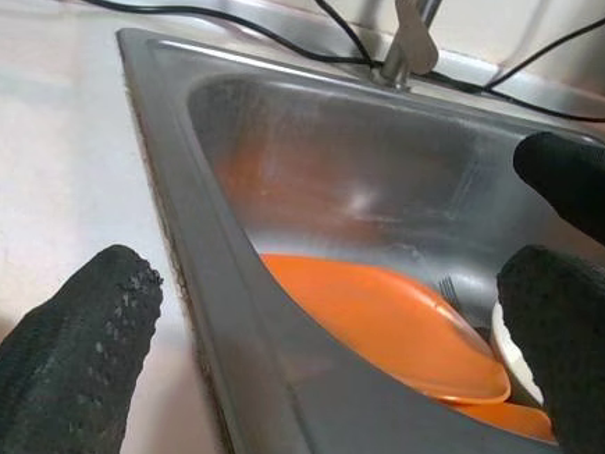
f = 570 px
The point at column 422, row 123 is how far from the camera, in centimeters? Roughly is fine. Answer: The depth is 52 cm.
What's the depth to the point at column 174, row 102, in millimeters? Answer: Maybe 336 mm.
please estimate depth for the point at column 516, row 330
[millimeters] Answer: Around 99 mm.
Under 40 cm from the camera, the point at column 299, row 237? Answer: no
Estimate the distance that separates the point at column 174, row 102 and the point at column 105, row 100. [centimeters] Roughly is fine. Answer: Looks like 4 cm.
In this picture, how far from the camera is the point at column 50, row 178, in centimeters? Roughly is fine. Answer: Roughly 22 cm from the viewpoint.
